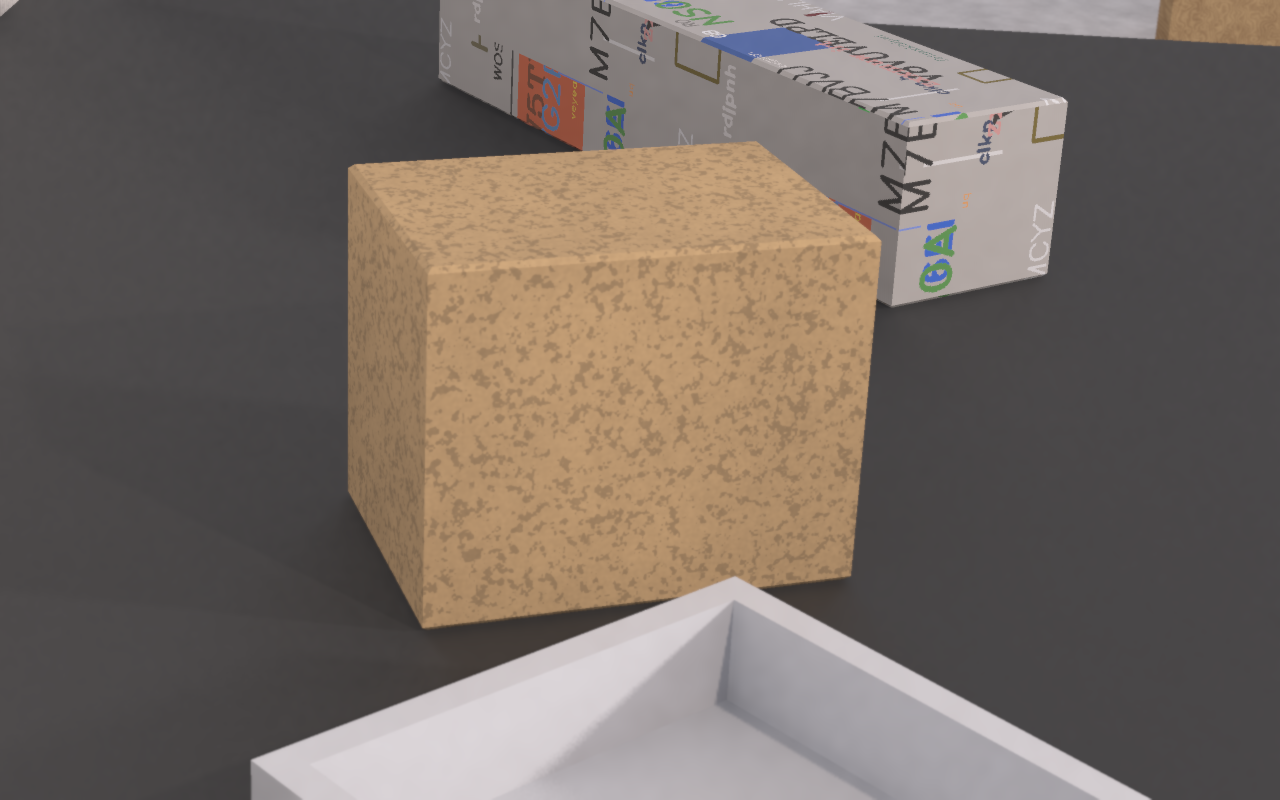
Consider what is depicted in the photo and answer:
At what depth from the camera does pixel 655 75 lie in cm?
53.1

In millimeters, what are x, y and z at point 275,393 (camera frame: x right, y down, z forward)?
(-64, -1, 424)

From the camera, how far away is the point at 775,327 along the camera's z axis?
0.347 m

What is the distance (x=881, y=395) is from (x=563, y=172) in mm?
95

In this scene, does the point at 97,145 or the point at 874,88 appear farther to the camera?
the point at 97,145

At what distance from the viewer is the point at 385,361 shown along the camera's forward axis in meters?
0.354

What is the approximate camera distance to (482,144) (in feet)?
1.852

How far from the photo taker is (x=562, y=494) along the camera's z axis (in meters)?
0.346

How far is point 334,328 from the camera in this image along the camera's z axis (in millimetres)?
454

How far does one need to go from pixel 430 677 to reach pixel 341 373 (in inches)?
4.33

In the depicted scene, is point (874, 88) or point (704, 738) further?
point (874, 88)

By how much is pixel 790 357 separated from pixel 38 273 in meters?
0.187

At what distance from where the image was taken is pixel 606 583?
35.4 cm

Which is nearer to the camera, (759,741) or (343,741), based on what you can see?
(343,741)

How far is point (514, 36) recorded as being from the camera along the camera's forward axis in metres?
0.577

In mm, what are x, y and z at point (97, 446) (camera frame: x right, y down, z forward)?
(-90, 8, 401)

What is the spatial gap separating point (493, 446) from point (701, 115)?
19.5cm

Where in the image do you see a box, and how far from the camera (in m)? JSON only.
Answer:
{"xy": [805, 99], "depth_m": 0.488}
